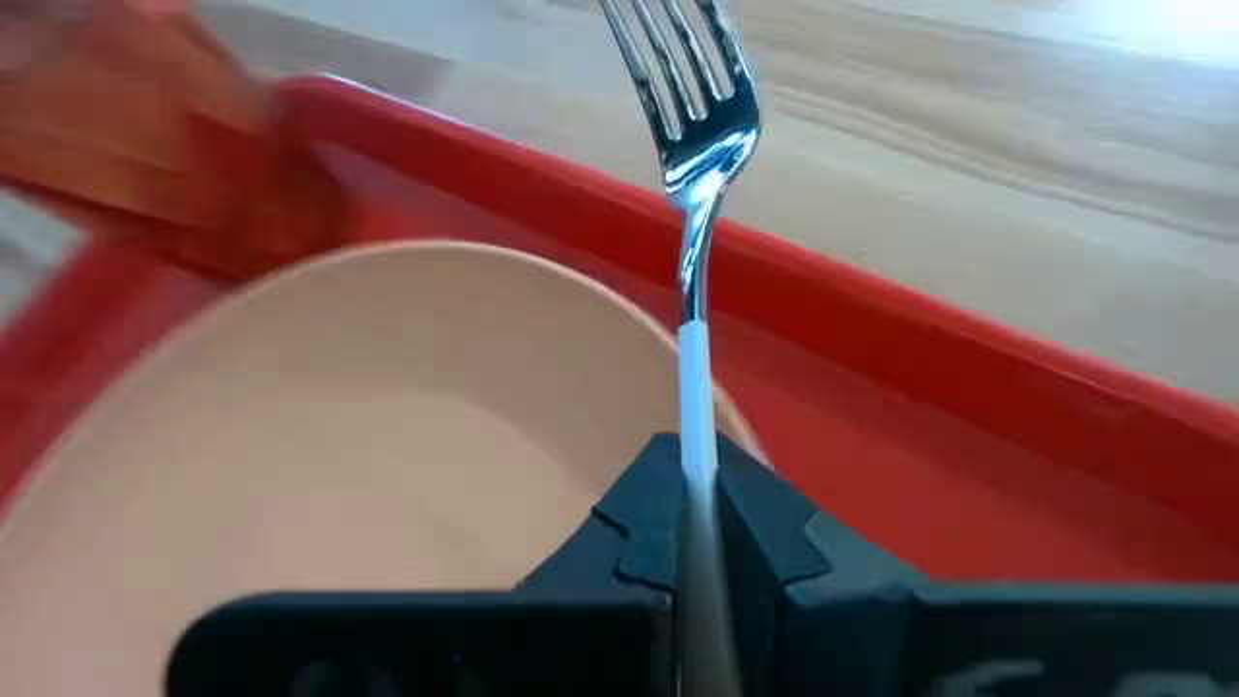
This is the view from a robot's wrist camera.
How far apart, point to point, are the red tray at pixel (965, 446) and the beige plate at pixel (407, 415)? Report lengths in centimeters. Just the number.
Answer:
17.9
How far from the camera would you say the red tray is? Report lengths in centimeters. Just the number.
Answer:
17.4
